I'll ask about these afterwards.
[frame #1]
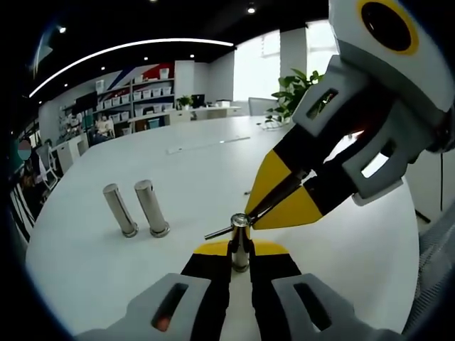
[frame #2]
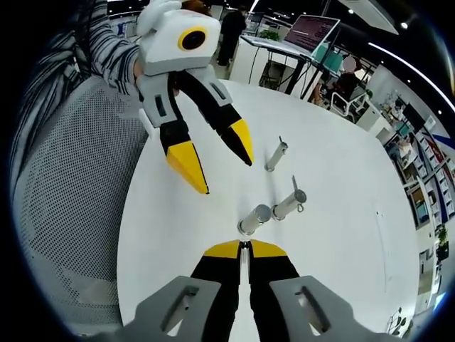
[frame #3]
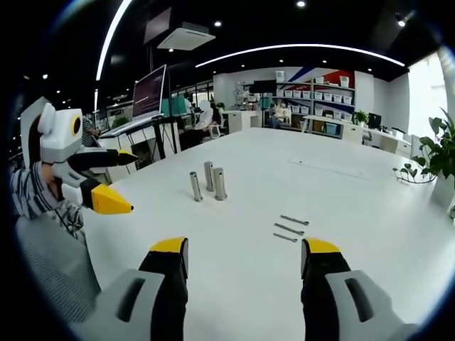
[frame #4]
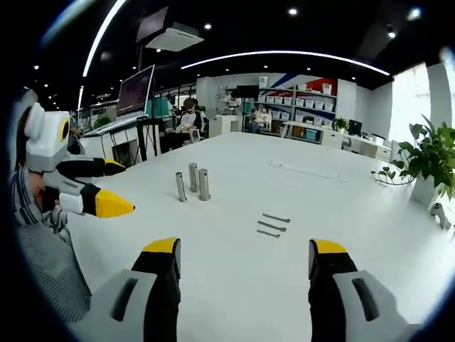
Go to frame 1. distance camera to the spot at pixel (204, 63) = 4326 millimeters
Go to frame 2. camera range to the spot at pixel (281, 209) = 199 millimeters
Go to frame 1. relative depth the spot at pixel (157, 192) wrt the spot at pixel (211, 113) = -3345 millimeters
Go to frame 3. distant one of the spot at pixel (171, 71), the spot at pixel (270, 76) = The spot at pixel (270, 76)
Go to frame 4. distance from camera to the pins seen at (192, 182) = 334 millimeters
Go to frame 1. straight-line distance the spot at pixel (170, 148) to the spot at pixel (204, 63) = 5639 millimeters
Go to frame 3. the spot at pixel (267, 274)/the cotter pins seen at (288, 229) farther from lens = The cotter pins seen at (288, 229)
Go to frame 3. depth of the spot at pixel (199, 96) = 5193 millimeters
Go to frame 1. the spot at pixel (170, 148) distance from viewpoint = 439 millimeters
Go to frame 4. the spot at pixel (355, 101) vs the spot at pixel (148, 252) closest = The spot at pixel (148, 252)
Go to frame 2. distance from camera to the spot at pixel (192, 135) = 272 millimeters
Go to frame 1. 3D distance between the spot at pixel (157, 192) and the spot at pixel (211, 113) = 3733 millimeters
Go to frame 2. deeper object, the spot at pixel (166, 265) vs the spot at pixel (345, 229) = The spot at pixel (345, 229)
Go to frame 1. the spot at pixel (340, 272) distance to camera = 99 millimeters
